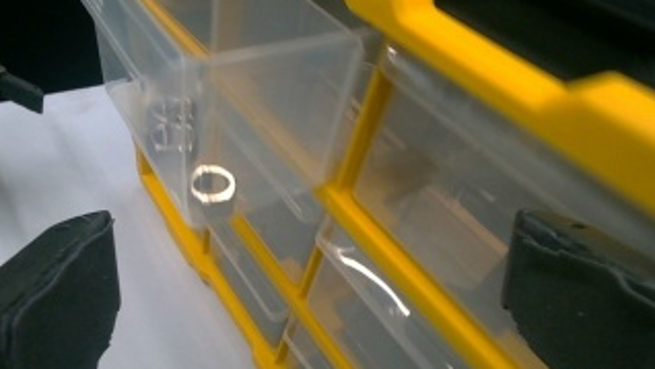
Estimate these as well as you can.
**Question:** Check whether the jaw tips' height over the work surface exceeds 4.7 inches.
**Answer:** Yes.

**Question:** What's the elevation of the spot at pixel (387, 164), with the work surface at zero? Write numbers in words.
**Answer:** Ten inches.

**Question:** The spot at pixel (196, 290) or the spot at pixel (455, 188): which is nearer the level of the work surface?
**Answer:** The spot at pixel (196, 290).

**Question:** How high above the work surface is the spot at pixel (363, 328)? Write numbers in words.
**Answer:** Six inches.

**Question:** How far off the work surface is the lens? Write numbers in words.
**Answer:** Fourteen inches.

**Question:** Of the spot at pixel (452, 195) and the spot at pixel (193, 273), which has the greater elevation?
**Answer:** The spot at pixel (452, 195).

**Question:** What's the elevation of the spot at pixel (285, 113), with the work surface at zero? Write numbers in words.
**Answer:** Ten inches.

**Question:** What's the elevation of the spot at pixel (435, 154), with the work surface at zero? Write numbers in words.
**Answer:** Ten inches.

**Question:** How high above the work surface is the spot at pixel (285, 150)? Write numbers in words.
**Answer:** Ten inches.

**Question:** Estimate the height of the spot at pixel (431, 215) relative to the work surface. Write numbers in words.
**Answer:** Ten inches.

